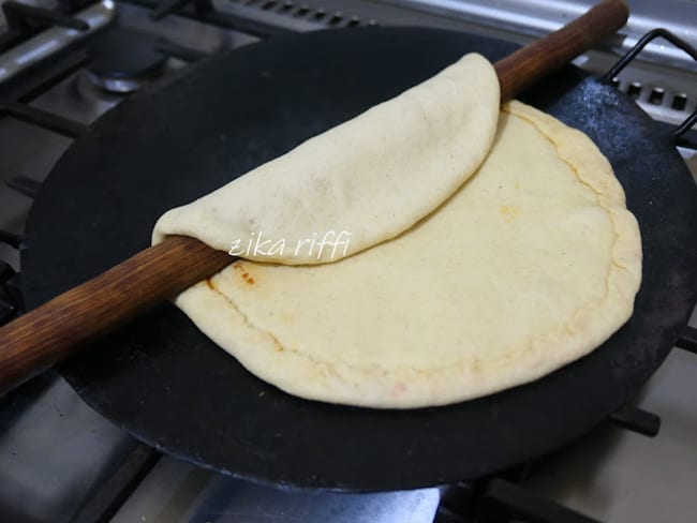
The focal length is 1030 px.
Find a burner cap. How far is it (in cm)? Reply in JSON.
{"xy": [124, 60], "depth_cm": 86.4}
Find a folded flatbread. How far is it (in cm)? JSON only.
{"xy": [443, 282], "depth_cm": 62.4}
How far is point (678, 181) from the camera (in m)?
0.674
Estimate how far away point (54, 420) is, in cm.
62.3
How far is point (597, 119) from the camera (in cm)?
73.7
